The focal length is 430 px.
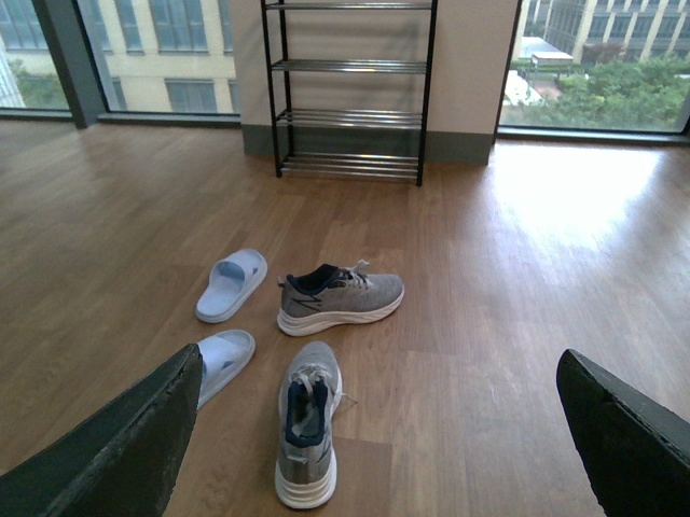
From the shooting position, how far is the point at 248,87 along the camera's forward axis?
149.6cm

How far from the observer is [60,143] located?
1736 millimetres

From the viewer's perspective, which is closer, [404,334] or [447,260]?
[404,334]

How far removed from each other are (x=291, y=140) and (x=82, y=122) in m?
1.070

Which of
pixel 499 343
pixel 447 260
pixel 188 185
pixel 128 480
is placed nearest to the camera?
pixel 128 480

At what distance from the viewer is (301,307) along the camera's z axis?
791mm

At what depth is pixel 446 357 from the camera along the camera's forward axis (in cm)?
76.2

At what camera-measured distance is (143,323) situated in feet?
2.742

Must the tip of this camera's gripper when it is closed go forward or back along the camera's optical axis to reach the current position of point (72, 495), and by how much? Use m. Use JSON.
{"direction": "back", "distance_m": 0.042}

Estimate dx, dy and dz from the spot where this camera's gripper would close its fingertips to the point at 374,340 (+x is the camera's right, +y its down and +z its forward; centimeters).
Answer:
(4.7, 12.1, 69.7)

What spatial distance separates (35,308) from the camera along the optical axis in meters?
0.867

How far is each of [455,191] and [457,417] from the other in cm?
87.4

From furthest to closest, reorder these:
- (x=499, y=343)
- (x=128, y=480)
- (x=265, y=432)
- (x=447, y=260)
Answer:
(x=447, y=260)
(x=499, y=343)
(x=265, y=432)
(x=128, y=480)

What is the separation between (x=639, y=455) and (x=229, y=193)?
136.8cm

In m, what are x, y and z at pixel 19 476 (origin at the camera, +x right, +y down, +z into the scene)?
(-0.046, 0.030, 0.061)

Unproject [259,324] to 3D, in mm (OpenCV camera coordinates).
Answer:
(-163, 116, 814)

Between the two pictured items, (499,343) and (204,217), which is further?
(204,217)

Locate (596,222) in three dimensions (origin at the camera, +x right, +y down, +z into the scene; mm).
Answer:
(713, -117, 1209)

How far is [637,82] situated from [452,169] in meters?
0.899

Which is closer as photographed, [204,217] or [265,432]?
[265,432]

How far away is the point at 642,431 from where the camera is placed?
74 millimetres

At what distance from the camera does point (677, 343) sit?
79.8 centimetres

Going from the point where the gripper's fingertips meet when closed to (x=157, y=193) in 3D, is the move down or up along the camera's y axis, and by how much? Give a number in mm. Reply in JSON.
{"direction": "up", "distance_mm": 245}

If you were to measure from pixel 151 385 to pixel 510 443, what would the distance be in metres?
0.655

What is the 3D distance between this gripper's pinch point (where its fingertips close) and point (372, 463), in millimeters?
562

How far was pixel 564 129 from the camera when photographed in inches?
71.40

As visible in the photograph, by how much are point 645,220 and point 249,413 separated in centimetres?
120.9
